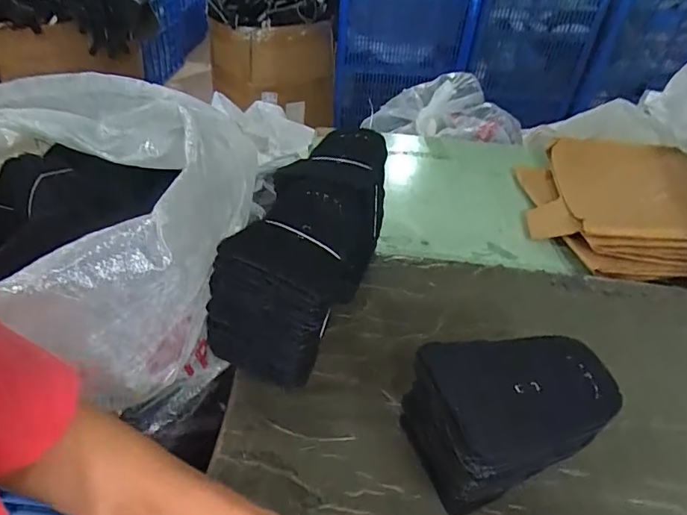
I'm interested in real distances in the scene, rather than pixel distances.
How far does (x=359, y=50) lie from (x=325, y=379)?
7.036 feet

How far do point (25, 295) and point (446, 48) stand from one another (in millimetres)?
2382

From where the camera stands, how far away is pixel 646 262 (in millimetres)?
730

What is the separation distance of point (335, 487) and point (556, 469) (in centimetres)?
21.0

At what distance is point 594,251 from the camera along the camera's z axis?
73.6 centimetres

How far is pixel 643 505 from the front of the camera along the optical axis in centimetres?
45.8

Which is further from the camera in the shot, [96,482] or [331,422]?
[331,422]

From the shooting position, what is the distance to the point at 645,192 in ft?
3.326

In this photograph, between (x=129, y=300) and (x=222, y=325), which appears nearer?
(x=129, y=300)

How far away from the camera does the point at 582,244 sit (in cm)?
75.1

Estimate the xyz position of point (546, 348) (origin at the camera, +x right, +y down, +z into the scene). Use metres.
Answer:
(0.168, 0.077, 0.420)

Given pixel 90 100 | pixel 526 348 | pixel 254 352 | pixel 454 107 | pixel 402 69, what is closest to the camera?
pixel 526 348

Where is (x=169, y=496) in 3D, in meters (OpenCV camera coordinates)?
(-0.119, 0.164, 0.322)

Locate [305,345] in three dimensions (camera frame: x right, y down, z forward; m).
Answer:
(-0.036, 0.082, 0.444)

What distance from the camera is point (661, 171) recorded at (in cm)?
99.9

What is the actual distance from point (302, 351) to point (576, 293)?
0.395 metres

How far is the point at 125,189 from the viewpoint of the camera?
667mm

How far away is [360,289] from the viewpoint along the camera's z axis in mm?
615

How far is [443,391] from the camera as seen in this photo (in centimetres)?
38.2

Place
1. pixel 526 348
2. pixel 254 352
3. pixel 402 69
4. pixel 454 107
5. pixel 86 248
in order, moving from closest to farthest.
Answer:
pixel 86 248, pixel 526 348, pixel 254 352, pixel 454 107, pixel 402 69

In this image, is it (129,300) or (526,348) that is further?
(526,348)

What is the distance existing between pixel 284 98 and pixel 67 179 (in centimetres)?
180.3

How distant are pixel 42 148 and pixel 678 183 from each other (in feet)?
3.738
